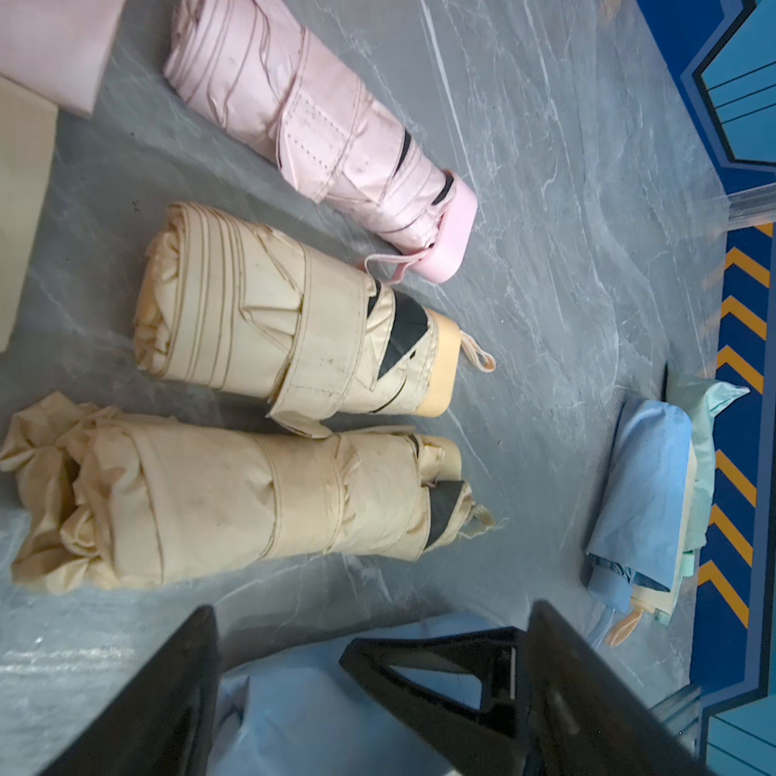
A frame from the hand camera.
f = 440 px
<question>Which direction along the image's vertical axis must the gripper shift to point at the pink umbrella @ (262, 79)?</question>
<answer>Up</answer>
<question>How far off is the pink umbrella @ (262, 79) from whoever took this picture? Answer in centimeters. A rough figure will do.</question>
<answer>15 cm</answer>
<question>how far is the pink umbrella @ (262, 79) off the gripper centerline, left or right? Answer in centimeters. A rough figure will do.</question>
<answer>4 cm left</answer>
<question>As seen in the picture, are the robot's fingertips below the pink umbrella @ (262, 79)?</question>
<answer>Yes</answer>
